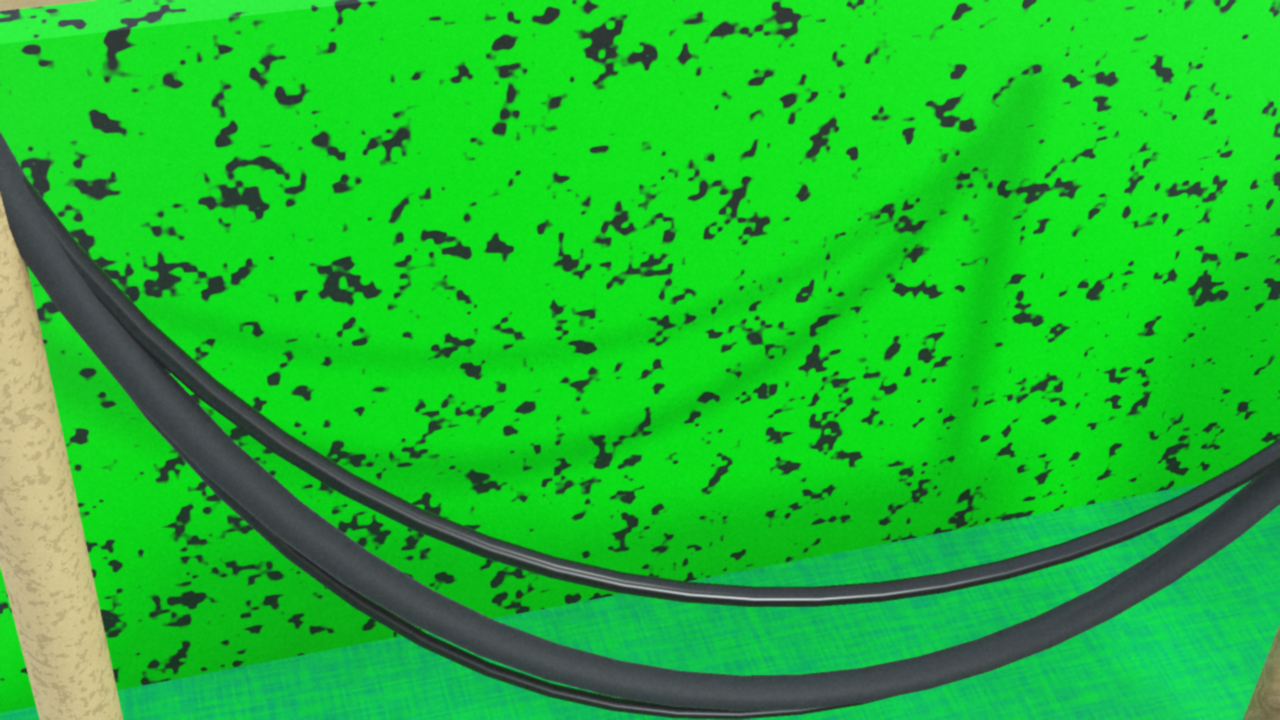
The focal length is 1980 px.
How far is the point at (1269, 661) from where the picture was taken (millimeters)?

716

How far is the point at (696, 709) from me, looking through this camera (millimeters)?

662

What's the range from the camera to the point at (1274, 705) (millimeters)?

723

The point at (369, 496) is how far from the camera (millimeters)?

561

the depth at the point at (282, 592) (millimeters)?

833

